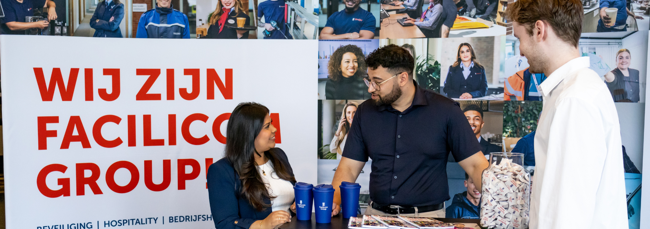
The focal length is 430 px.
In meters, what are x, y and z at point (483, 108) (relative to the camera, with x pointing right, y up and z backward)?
(1.20, 0.04, -3.20)

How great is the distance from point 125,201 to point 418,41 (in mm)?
2442

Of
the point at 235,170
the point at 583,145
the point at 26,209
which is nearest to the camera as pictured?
the point at 583,145

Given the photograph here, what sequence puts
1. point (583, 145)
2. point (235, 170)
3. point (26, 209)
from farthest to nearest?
1. point (26, 209)
2. point (235, 170)
3. point (583, 145)

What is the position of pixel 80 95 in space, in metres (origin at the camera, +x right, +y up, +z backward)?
(-1.71, 0.13, -2.97)

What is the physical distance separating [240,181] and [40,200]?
1.78 metres

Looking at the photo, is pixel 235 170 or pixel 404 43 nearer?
pixel 235 170

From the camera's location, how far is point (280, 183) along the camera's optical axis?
7.20 feet

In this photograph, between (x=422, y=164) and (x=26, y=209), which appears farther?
(x=26, y=209)

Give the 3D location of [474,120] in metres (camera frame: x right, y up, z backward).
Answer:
(1.13, -0.05, -3.22)

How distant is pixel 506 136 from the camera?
10.5 ft

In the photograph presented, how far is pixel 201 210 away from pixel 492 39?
2477 millimetres

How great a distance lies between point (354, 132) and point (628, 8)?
2.14 m

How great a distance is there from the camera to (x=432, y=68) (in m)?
3.22

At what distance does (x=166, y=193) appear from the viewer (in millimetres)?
3076

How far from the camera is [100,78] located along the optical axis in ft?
9.80

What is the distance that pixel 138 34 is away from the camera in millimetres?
3285

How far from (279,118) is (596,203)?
89.3 inches

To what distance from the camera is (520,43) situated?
1.35 meters

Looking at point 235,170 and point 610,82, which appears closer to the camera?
point 235,170

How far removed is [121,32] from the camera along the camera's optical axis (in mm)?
3289

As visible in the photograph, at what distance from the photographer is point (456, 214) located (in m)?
3.27

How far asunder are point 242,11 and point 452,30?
63.7 inches
